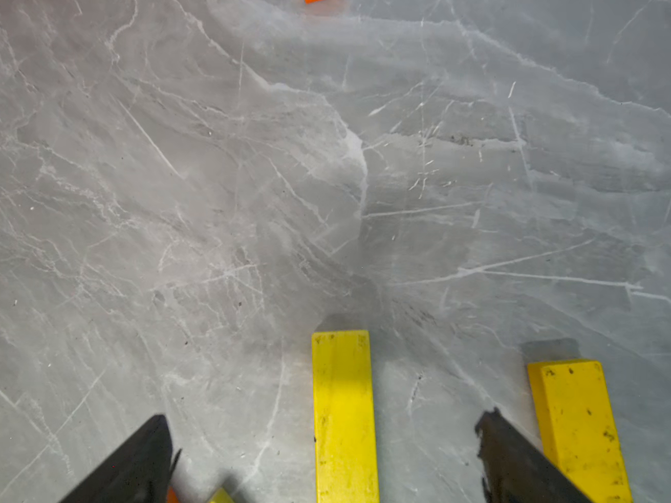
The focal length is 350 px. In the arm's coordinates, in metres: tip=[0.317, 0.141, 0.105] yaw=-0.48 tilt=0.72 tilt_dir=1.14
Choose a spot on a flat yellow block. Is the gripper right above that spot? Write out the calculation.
Flat yellow block: pixel (345, 437)
Spot straight below the gripper: (334, 391)
Error right in the image ≈ 0.005 m
Error up in the image ≈ -0.020 m
Image right, in the arm's axes = (cos(yaw), sin(yaw)) = (cos(-0.48), sin(-0.48)) = (0.887, -0.462)
Image up, in the arm's axes = (-sin(yaw), cos(yaw)) = (0.462, 0.887)
Move = error right × image right + error up × image up = 0.005 × (0.887, -0.462) + (-0.020) × (0.462, 0.887) = (-0.005, -0.020) m
New position = tip + move = (0.317, 0.141) + (-0.005, -0.020) = (0.312, 0.121) m
Distance to move = √((-0.005)² + (-0.020)²) = 0.021 m
Lined up (within 0.02 m)? 0.021 ≥ 0.02, so no
